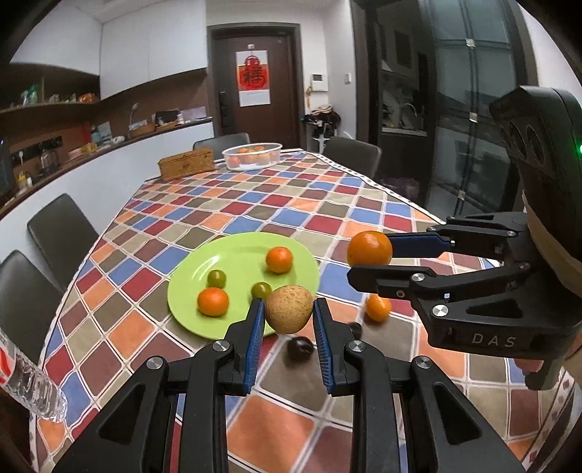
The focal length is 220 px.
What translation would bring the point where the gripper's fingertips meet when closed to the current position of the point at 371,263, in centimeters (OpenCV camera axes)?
(5.2, -2.5, 0.3)

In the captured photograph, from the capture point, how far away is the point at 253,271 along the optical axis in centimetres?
33.6

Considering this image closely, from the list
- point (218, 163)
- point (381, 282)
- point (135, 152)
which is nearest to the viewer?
point (381, 282)

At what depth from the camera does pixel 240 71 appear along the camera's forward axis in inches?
70.04

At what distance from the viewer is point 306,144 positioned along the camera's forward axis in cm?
225.8

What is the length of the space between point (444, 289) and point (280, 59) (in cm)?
270.5

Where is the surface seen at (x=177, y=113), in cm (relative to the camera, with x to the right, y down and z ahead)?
(-104.2, -125.6, 163.3)

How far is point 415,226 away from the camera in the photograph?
434 millimetres

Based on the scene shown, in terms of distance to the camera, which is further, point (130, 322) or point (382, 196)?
point (382, 196)

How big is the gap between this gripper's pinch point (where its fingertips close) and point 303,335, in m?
0.132

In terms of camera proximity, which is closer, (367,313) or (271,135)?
(367,313)

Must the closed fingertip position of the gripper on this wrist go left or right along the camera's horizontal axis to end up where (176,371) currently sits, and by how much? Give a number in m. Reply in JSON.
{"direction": "left", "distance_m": 0.042}

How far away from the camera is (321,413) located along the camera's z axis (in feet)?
0.544

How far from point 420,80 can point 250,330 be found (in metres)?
3.541

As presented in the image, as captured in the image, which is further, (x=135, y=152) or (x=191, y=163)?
(x=135, y=152)

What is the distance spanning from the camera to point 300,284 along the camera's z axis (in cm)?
29.5

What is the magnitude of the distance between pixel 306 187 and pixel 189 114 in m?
1.788

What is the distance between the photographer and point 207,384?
0.199 ft

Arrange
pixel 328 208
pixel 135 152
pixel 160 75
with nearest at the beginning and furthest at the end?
pixel 328 208
pixel 160 75
pixel 135 152

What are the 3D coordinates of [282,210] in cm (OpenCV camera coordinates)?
(-1.3, -8.4, 51.3)

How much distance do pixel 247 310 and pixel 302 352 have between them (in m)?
0.096

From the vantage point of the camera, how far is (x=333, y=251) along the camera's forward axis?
1.228ft

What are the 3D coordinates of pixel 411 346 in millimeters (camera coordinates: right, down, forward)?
(144, 115, 213)

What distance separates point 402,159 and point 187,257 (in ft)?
8.002

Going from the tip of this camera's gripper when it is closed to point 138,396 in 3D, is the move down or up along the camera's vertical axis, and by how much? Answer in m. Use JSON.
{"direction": "down", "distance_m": 0.017}

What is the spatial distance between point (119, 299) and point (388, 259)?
39.3 cm

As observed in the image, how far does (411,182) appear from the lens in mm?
2153
